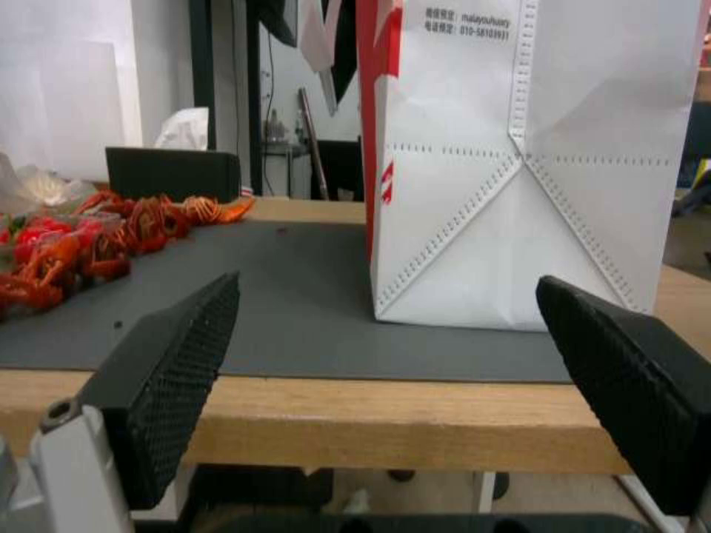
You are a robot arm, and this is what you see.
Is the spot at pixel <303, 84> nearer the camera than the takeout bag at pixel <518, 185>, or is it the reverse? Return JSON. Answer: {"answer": "takeout bag at pixel <518, 185>"}
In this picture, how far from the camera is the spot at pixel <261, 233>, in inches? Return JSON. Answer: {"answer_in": 20.0}
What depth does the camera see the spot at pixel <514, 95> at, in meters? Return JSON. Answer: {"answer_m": 0.234}
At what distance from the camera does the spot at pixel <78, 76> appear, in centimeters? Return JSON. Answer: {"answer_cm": 72.8}
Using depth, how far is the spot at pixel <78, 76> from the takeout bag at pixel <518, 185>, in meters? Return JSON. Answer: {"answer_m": 0.874}
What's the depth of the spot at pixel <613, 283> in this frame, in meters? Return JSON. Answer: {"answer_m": 0.249}
